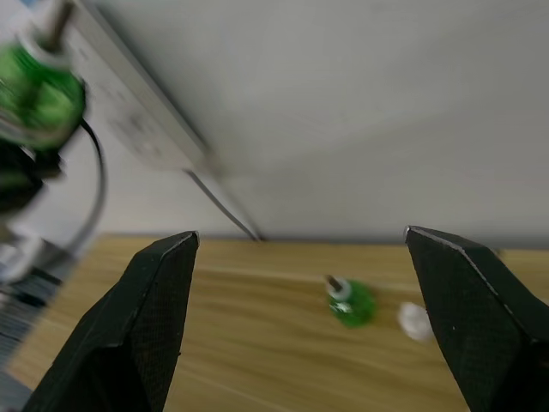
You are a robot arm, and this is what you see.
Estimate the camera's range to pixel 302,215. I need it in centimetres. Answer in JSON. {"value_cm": 44.1}
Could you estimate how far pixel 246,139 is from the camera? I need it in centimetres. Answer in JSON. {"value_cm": 36.1}
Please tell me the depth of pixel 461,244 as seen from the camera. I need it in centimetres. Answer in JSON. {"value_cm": 7.9}
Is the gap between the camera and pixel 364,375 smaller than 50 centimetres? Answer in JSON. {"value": true}
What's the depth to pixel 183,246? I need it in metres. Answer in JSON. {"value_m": 0.089}
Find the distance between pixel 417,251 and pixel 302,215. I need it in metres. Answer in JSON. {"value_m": 0.343}
